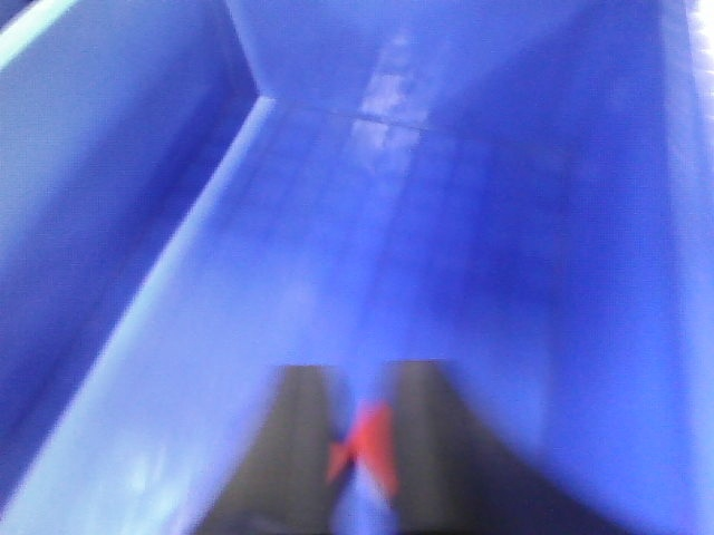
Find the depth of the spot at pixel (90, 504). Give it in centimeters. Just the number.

32.3

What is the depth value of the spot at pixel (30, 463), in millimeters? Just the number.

336

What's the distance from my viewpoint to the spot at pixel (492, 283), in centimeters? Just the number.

41.8

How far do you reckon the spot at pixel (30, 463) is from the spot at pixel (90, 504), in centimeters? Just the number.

4.9

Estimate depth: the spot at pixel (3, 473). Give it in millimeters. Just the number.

332

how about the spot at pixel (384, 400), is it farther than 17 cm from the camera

yes

